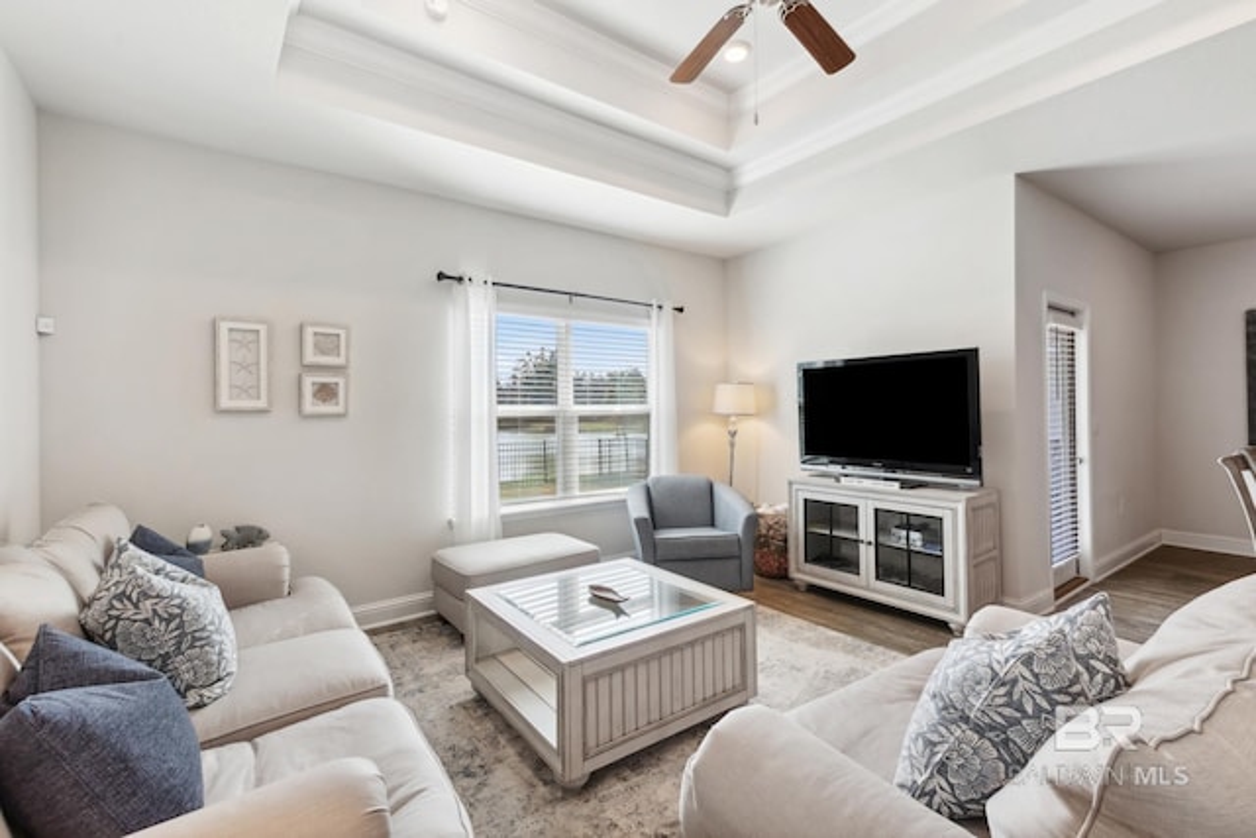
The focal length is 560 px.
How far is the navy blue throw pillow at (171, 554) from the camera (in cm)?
227.5
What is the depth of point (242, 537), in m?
2.881
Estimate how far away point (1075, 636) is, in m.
1.053
